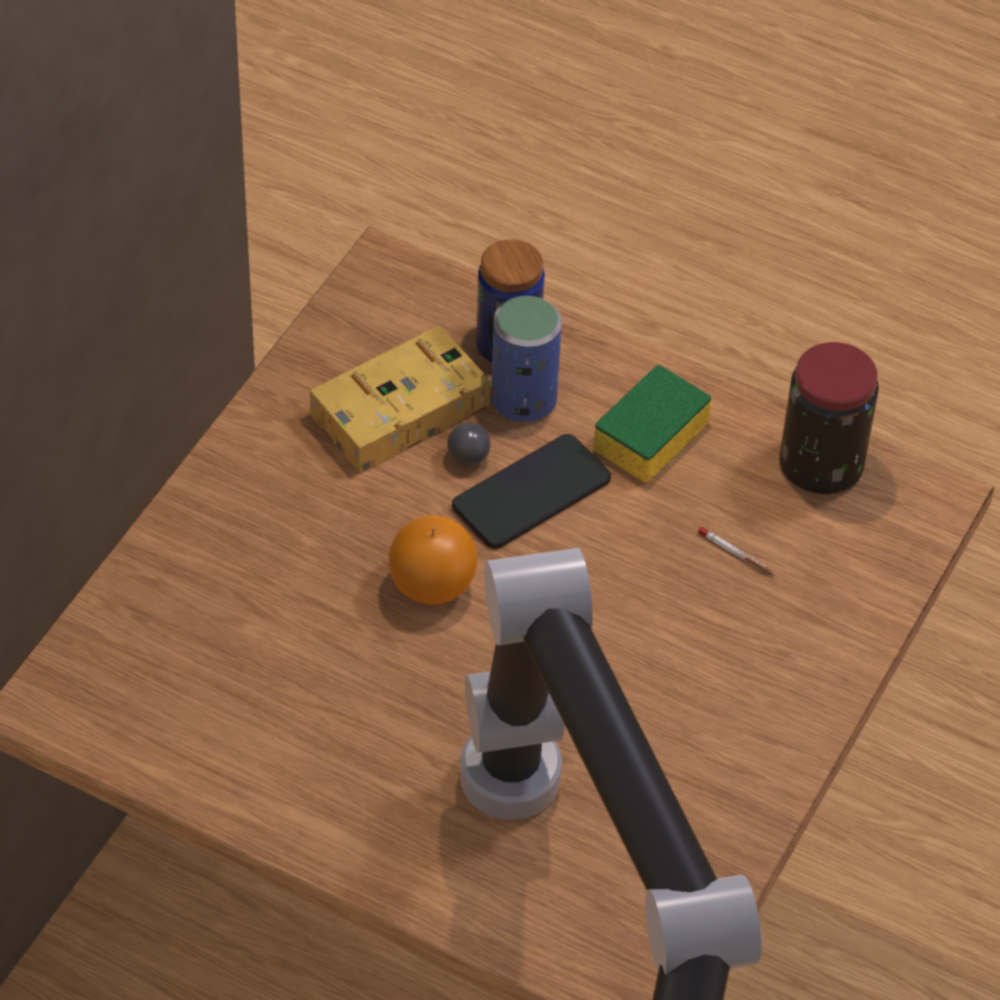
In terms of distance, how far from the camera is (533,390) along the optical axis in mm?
3010

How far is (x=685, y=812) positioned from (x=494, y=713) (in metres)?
0.226

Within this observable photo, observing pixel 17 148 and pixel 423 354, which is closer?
pixel 17 148

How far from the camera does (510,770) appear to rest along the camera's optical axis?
273.0cm

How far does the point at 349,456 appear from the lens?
9.874ft

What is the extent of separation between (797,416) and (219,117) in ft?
2.266

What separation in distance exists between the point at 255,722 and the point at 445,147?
1.780m

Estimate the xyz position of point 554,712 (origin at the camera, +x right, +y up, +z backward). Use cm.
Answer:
(4.7, -18.4, -267.0)

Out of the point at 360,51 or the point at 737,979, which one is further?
the point at 360,51

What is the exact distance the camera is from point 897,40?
4611mm

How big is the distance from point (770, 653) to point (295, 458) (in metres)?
0.508

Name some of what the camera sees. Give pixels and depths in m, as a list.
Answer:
- box (399, 398): 3.017 m
- jar (829, 418): 2.910 m

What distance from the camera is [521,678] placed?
2565mm

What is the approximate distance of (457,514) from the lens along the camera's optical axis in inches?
117.15

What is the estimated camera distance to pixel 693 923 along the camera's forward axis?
7.676 feet

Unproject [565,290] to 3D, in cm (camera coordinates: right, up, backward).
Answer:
(9.1, 29.1, -427.6)

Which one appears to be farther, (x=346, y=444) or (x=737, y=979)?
(x=737, y=979)

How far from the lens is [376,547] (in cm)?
295.0
